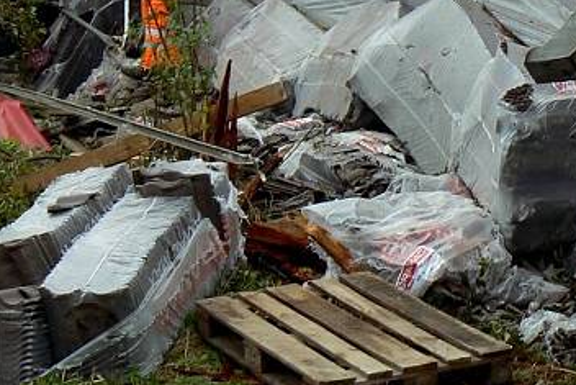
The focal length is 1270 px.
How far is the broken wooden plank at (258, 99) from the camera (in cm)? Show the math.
Endpoints: (232, 108), (292, 90)
Physical size ≈ 37.6 cm
Size in the image = √((292 - 232)² + (108 - 90)²) = 63 px
Depth = focal length × physical size / size in the image = 1270 × 37.6 / 63 = 758.0 cm
